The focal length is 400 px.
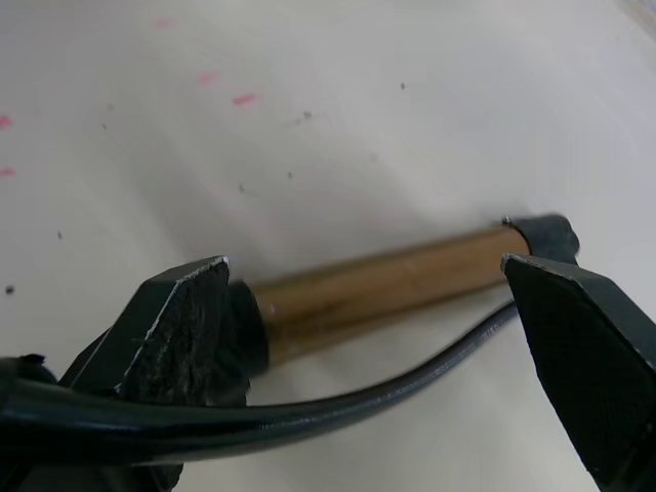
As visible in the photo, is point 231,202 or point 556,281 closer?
point 556,281

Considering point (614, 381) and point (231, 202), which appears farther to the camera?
point (231, 202)

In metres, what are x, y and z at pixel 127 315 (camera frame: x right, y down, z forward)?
(-0.034, 0.012, 0.066)

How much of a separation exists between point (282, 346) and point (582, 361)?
89 mm

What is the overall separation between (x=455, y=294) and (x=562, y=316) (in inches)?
3.51

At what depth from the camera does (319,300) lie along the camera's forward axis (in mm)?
143

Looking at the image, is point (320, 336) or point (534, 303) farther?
point (320, 336)

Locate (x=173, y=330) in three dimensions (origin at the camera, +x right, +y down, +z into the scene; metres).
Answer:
(-0.027, 0.015, 0.069)

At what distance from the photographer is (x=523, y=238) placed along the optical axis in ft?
0.584

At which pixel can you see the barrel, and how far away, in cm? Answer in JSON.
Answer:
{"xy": [390, 277], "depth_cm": 15.6}

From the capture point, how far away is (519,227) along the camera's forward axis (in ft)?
0.597

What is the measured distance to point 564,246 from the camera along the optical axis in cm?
17.9

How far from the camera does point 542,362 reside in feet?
0.276

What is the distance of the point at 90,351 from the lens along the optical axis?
2.48 inches

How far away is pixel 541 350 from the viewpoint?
8.4 cm

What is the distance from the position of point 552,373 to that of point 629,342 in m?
0.023

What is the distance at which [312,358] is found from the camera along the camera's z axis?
15.4cm

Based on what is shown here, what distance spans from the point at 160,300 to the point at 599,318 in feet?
0.244
